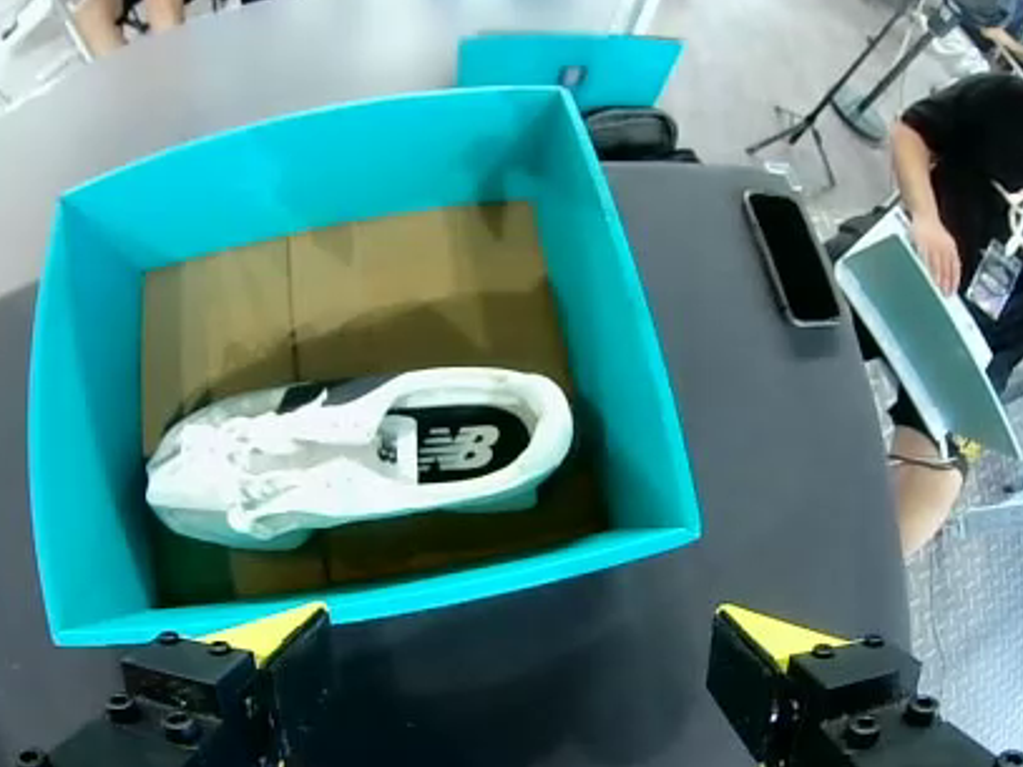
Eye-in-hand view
Query: Quick check: width of the white sneaker located at <350, 453>? Write numbers in words.
Result: Eight centimetres.
Query: Please report the distance between the lens and the teal shoebox located at <89, 436>. Write numbers in words.
Result: Twenty-seven centimetres.
Query: Checking: how far is the teal shoebox located at <89, 436> from the white sneaker located at <350, 453>? Write numbers in words.
Result: Twenty centimetres.
Query: The white sneaker located at <350, 453> — depth? Write numbers in words.
Result: Twenty-eight centimetres.
